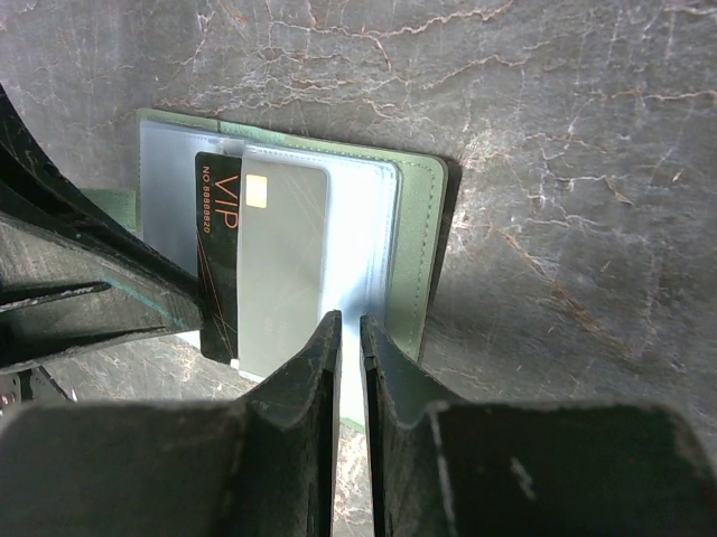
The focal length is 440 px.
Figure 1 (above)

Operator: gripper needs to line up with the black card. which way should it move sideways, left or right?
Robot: left
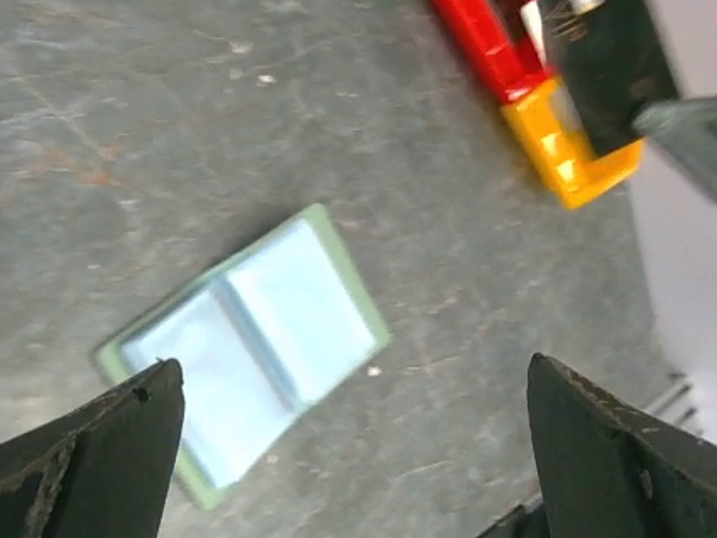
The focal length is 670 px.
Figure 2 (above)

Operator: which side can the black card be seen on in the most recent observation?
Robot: right
